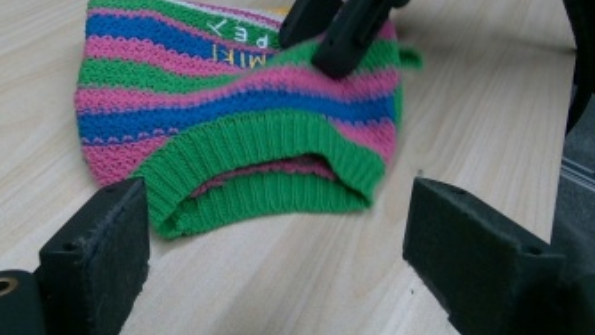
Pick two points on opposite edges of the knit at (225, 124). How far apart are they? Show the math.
Real span ≈ 15.3 cm
Edges: (77, 108), (394, 144)
Span in the image = √((394 - 77)² + (144 - 108)²) = 319 px
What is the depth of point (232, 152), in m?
0.166
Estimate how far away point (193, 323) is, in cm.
14.1
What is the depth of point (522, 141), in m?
0.224
